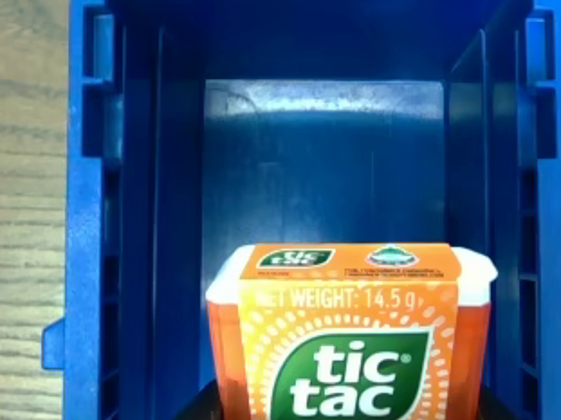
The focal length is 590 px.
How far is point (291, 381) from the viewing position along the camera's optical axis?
0.249ft

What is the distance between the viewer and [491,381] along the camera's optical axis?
13.8 cm

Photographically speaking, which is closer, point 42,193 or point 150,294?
point 150,294

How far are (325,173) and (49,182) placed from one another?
93 mm

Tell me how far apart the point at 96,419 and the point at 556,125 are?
10.5 cm

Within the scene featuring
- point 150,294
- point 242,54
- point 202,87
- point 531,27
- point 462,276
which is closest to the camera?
point 462,276

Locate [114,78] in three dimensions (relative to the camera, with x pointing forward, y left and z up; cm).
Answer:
(12.3, 3.3, 2.7)

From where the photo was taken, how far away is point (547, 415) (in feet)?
0.35

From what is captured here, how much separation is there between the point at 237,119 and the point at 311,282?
129 mm

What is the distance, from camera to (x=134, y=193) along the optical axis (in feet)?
0.44

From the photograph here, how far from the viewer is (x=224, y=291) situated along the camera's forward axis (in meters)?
0.07

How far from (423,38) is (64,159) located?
12.6cm

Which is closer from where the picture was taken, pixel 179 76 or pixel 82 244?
pixel 82 244

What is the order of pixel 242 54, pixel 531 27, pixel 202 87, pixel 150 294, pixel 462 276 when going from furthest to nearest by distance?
pixel 202 87 > pixel 242 54 > pixel 150 294 > pixel 531 27 > pixel 462 276

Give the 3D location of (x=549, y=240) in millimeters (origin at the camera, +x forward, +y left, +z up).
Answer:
(108, -52, -6)

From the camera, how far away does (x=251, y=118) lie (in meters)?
0.19

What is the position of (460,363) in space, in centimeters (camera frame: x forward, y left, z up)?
(7.3, -2.3, -2.0)

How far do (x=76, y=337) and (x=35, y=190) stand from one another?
0.344 ft

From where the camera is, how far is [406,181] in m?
0.19

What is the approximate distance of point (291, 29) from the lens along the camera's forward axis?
0.490ft

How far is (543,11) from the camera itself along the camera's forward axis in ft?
0.36

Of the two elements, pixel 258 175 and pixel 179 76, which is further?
pixel 258 175

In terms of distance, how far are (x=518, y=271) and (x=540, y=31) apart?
49 millimetres
